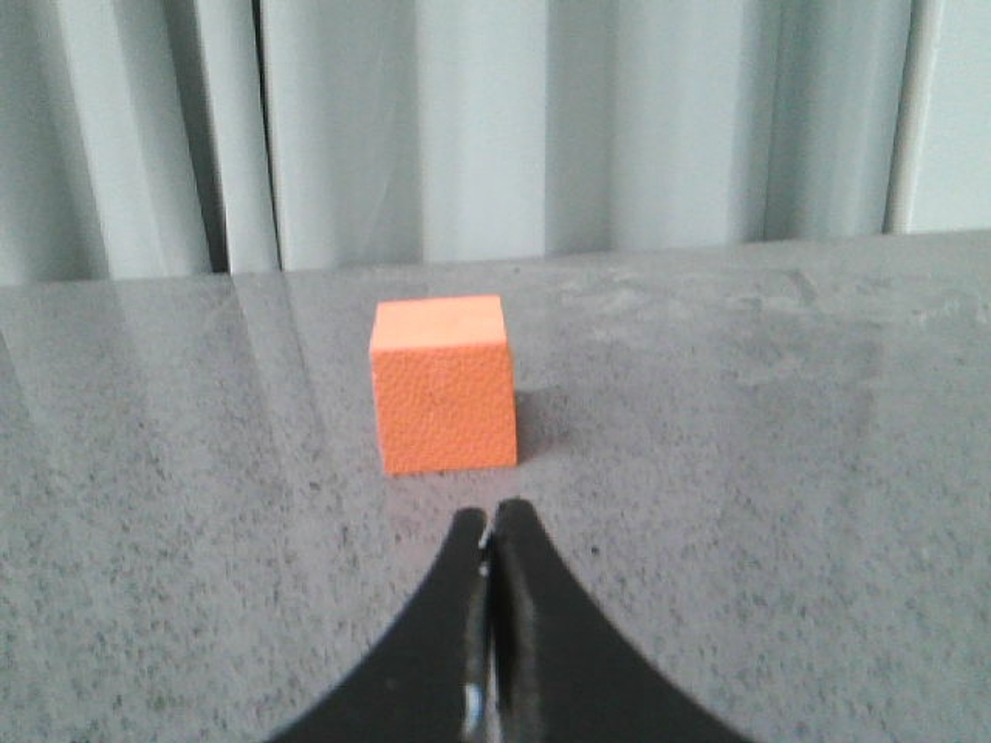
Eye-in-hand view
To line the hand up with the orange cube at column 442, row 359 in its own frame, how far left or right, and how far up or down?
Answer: left by 2.4 centimeters, down by 4.2 centimeters
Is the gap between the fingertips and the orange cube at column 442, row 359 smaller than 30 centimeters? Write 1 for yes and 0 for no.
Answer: 1
